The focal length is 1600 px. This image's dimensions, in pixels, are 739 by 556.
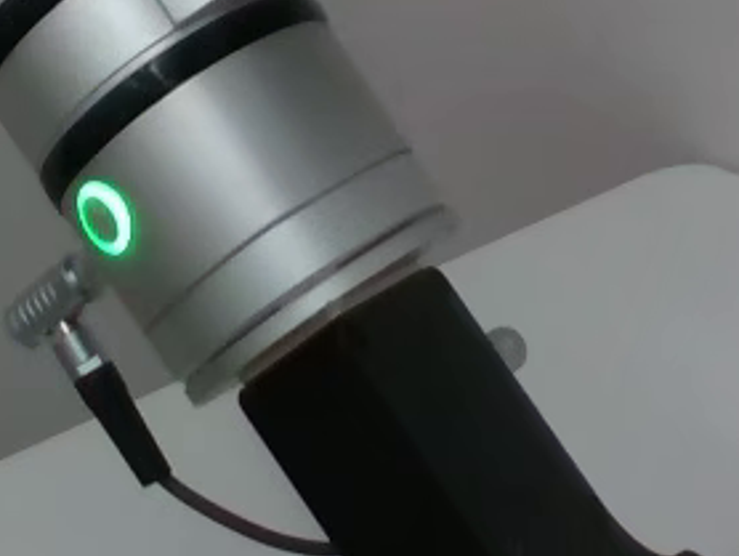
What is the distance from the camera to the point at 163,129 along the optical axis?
314mm

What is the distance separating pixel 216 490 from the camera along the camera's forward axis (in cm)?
68.5

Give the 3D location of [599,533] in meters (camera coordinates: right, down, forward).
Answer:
(0.047, 0.053, 0.334)

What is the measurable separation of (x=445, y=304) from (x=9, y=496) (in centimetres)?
44.8

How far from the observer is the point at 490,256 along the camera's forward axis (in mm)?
830

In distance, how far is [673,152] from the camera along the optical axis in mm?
871

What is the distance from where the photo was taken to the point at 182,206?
31.5 cm

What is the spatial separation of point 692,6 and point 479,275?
0.532ft

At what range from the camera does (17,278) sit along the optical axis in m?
1.523

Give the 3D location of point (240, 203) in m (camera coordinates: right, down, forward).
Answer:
(-0.025, -0.015, 0.313)

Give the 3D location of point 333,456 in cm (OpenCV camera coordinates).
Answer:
(-0.7, 3.7, 32.9)

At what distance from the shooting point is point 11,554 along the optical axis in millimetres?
685

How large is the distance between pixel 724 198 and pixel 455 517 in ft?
1.725

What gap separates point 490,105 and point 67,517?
439mm

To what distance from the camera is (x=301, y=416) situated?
329 mm

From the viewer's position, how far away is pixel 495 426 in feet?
1.085

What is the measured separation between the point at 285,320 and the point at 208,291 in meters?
0.016

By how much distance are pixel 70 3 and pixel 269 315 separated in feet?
0.237
